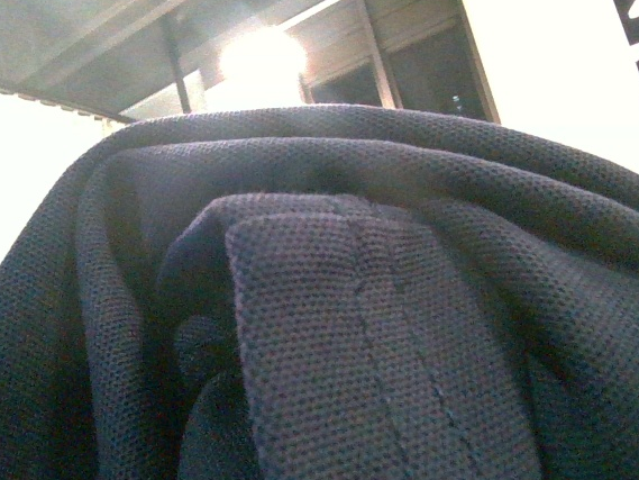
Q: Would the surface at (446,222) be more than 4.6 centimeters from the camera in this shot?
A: yes
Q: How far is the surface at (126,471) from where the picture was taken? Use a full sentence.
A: The distance from the camera to the surface at (126,471) comes out to 7.0 centimeters.
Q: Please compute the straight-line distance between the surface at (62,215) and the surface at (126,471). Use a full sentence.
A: The surface at (126,471) lies at a distance from the surface at (62,215) of about 4.4 centimeters.
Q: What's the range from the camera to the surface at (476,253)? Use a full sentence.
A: Along the camera's viewing axis, the surface at (476,253) is 6.5 centimeters out.
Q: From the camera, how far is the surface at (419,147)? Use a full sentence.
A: The surface at (419,147) sits 7.5 centimeters from the camera.
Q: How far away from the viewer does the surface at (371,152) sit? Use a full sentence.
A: In this image, the depth of the surface at (371,152) is roughly 7.1 centimeters.
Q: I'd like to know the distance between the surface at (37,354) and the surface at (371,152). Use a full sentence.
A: The surface at (371,152) lies at a distance from the surface at (37,354) of about 5.9 centimeters.
